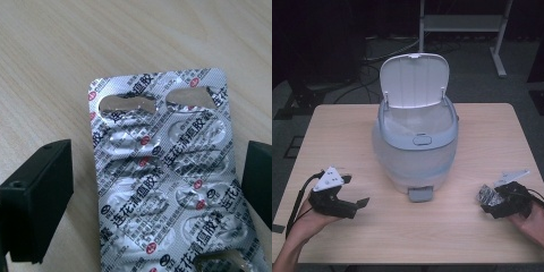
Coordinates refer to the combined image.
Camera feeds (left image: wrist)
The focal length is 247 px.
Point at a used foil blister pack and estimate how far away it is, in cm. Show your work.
Position in the image: (165, 170)
Edges: (97, 180), (235, 169)
Size in the image = √((235 − 97)² + (180 − 169)²) = 138 px
True size ≈ 5.7 cm
Depth = focal length × true size / size in the image = 247 × 5.7 / 138 = 10.2 cm
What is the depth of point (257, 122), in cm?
11.6
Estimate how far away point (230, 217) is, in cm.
9.3
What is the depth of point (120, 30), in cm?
13.1
